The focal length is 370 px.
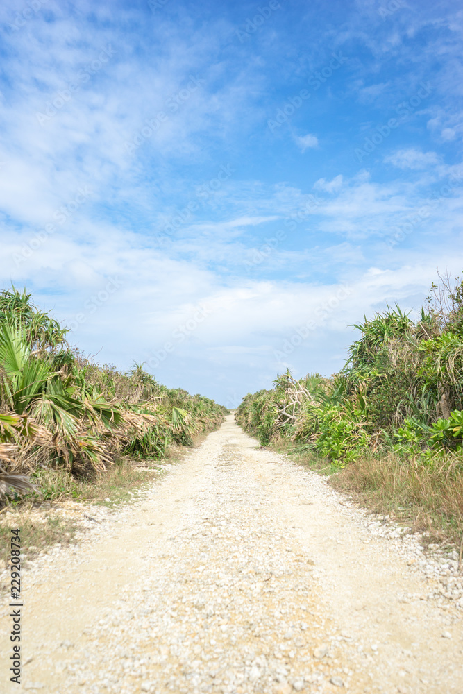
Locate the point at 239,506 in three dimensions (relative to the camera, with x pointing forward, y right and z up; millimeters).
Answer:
(6266, 141, -2696)

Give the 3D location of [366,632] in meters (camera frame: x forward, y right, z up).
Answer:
(2.77, 1.01, -2.14)

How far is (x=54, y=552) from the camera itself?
4379 millimetres

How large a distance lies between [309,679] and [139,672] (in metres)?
1.09

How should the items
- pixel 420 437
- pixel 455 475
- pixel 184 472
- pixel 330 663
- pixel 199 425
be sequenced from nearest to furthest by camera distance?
pixel 330 663 < pixel 455 475 < pixel 420 437 < pixel 184 472 < pixel 199 425

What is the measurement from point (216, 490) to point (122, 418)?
8.73 feet

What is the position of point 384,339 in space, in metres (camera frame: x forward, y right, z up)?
(10.64, 4.39, 0.21)

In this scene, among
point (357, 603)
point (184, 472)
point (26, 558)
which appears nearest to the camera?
point (357, 603)

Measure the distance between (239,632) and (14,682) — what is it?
1.51 metres

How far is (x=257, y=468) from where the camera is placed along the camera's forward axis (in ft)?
35.0

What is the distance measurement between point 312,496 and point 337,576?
11.0 ft

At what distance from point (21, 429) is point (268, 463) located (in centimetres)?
768

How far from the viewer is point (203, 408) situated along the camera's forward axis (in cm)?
2756

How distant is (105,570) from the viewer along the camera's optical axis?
13.1 ft

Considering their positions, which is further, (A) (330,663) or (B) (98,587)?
(B) (98,587)

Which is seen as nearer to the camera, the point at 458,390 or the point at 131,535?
the point at 131,535

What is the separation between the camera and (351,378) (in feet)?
36.7

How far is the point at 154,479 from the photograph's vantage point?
8.98 meters

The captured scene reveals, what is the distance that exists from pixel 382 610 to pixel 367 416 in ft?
21.8

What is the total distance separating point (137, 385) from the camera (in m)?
13.6

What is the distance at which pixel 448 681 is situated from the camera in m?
2.28

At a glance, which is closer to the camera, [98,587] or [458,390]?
[98,587]

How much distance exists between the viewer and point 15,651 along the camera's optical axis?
267 cm
